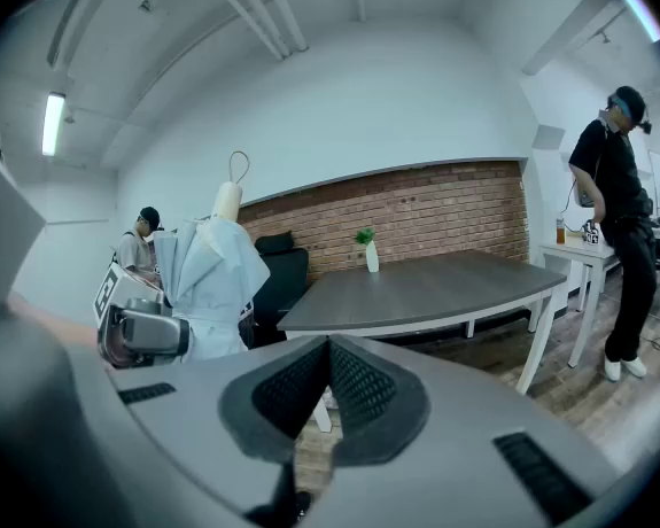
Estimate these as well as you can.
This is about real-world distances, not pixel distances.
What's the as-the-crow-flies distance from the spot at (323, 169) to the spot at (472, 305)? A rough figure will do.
116 cm.
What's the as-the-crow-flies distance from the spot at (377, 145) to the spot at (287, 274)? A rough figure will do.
112 cm.
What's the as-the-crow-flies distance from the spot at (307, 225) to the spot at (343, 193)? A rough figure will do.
39 cm.
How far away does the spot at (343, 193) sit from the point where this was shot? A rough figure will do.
126 cm.
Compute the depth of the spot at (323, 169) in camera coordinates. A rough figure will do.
112 cm.
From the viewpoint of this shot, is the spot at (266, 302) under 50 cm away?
No.
